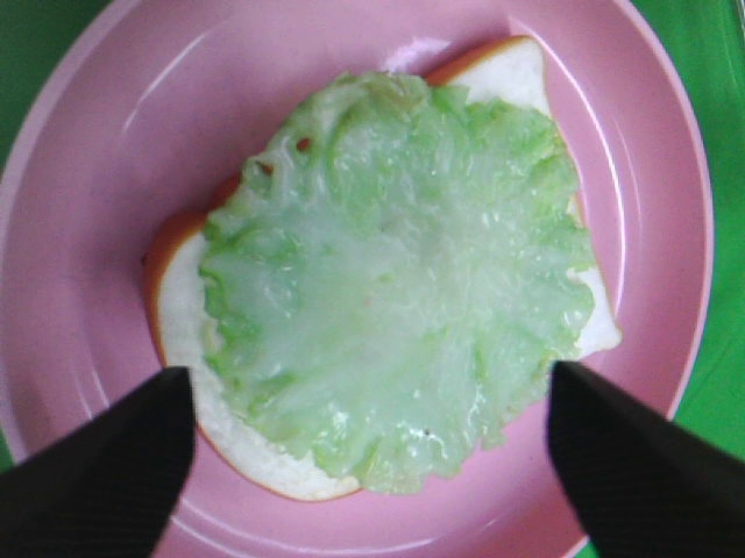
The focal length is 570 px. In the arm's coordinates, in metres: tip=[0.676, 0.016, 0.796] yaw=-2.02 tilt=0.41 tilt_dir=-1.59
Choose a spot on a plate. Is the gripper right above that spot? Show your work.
Plate: at (164, 95)
Spot straight below the gripper: (324, 352)
Error right in the image ≈ -0.035 m
Error up in the image ≈ 0.063 m
Image right, in the arm's axes = (cos(yaw), sin(yaw)) = (cos(-2.02), sin(-2.02)) = (-0.434, -0.901)
Image up, in the arm's axes = (-sin(yaw), cos(yaw)) = (0.901, -0.434)
Move = error right × image right + error up × image up = -0.035 × (-0.434, -0.901) + 0.063 × (0.901, -0.434) = (0.072, 0.004) m
Goal = tip + move = (0.676, 0.016) + (0.072, 0.004) = (0.748, 0.020) m
Distance to move = √(0.072² + 0.004²) = 0.072 m
Lined up (within 0.02 m)? 0.072 ≥ 0.02, so no
